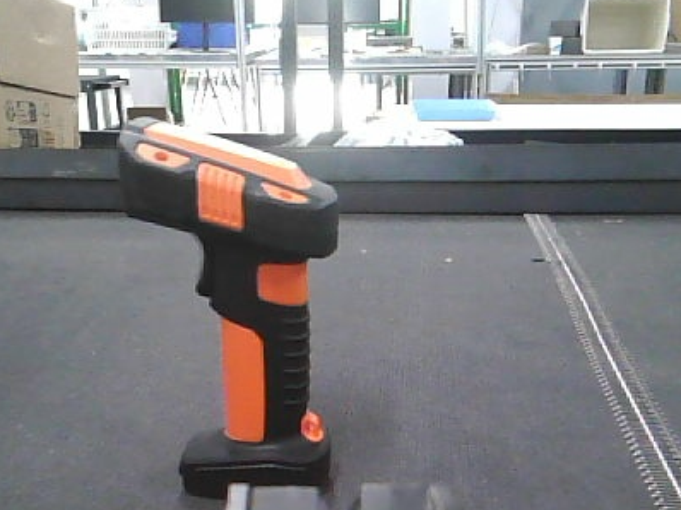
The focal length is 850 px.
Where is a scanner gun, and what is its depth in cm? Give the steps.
Position in the image: (245, 303)
Opposite edges: (228, 141), (228, 490)
Size in pixels = 490 - 141 = 349 px
True size ~ 17.3 cm
Depth = focal length * true size / size in pixels = 850 * 17.3 / 349 = 42.1 cm
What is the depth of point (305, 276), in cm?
41.6
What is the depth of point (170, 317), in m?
0.709
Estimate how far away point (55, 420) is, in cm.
53.1
